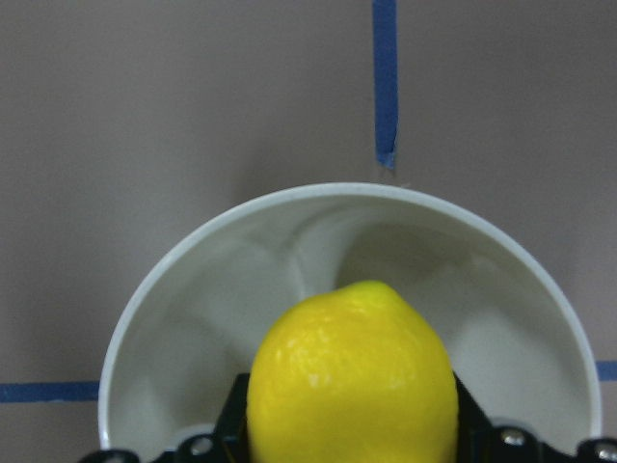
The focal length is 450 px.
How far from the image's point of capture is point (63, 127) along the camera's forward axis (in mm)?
198

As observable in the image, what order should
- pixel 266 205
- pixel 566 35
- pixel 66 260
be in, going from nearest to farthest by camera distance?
pixel 266 205
pixel 566 35
pixel 66 260

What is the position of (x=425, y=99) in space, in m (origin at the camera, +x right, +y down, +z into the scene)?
(0.049, -0.056, 0.191)

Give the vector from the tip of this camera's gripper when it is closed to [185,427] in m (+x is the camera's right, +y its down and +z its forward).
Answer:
(-0.060, 0.017, 0.011)

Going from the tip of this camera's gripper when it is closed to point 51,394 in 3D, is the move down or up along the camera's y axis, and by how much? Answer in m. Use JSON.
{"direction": "down", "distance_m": 0.022}

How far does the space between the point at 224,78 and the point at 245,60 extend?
0.012 m

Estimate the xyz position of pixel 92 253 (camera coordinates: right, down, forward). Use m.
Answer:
(-0.100, 0.010, 0.206)

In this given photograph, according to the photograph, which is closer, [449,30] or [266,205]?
[266,205]

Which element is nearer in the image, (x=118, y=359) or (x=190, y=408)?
(x=118, y=359)

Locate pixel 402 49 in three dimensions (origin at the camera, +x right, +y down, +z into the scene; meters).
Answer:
(0.039, -0.076, 0.188)

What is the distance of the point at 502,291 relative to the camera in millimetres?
200

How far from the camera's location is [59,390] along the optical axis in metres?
0.216

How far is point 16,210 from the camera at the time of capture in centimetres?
20.5

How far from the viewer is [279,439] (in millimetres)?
134

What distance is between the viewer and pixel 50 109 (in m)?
0.197

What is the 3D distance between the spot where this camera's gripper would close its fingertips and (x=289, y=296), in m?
0.054

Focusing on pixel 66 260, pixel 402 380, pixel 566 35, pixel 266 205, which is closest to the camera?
pixel 402 380

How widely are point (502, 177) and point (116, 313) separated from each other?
186 millimetres

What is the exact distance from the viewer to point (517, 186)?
7.66 inches

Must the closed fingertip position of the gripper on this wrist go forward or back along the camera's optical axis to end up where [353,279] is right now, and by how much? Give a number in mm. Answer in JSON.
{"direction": "forward", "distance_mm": 41}

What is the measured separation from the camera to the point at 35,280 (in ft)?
0.685

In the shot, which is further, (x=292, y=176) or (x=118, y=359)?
(x=292, y=176)

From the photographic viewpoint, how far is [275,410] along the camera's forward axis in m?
0.136

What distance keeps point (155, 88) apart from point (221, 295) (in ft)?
0.309

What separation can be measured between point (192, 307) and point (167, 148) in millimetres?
72

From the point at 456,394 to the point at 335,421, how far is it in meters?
0.037

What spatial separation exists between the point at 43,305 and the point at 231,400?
0.129m
